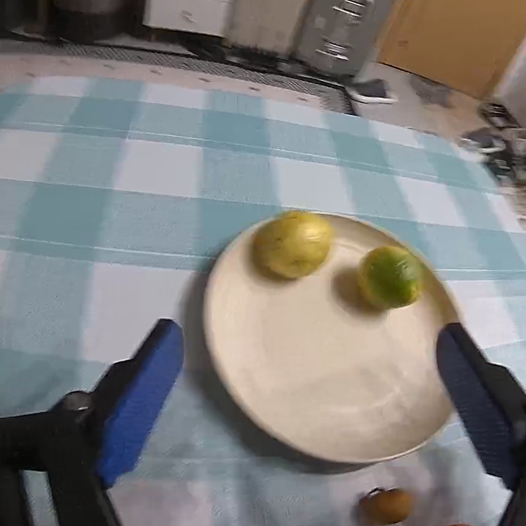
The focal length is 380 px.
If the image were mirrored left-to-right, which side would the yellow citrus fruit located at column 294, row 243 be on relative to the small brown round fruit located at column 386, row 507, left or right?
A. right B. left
A
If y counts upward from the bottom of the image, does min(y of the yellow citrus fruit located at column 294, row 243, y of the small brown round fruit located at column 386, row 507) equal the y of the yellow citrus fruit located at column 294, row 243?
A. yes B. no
B
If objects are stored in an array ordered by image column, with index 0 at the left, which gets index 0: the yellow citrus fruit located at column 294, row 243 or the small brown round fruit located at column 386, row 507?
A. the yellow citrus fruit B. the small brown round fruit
A
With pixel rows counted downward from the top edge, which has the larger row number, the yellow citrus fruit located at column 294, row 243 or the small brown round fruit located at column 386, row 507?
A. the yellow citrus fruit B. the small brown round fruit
B
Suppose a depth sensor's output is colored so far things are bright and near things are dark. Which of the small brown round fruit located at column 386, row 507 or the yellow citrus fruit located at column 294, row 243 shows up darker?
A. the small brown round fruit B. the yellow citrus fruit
A
